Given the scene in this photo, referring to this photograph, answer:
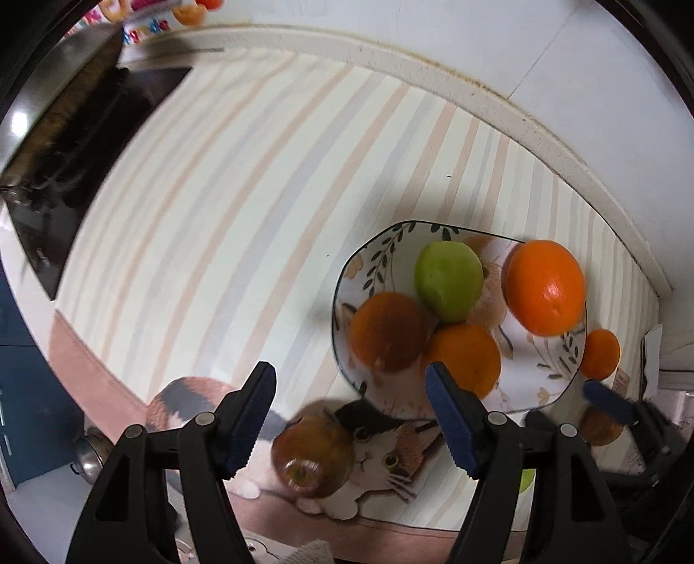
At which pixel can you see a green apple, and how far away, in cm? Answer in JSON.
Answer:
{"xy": [449, 280], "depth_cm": 16.8}

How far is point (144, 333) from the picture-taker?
0.655ft

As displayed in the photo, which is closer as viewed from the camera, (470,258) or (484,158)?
(470,258)

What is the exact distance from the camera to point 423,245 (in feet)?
0.69

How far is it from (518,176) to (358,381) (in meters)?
0.29

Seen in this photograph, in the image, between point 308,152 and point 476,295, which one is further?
point 308,152

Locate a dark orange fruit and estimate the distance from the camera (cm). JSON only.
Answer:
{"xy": [388, 332], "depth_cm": 15.8}

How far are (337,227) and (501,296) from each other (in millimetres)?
164

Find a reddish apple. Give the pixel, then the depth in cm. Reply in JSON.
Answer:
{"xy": [312, 456], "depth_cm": 15.0}

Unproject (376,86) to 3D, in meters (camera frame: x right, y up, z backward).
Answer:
(0.033, 0.253, -0.250)

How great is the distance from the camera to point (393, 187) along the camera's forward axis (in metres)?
0.23

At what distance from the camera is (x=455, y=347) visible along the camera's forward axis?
16.5 centimetres

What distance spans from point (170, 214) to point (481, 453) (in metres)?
0.30

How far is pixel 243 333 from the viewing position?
20.8 centimetres

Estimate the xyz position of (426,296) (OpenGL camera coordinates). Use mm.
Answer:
(54, -2, -180)

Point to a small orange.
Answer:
[601,354]

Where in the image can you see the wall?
(477,44)

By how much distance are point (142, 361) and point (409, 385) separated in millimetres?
251

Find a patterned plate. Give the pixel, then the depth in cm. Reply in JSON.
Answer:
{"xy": [560, 382], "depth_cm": 20.1}

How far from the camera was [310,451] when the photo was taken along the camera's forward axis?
0.15 metres

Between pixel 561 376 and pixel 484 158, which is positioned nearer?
pixel 561 376

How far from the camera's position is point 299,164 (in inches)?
9.06

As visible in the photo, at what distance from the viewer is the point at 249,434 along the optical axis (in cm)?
8.1
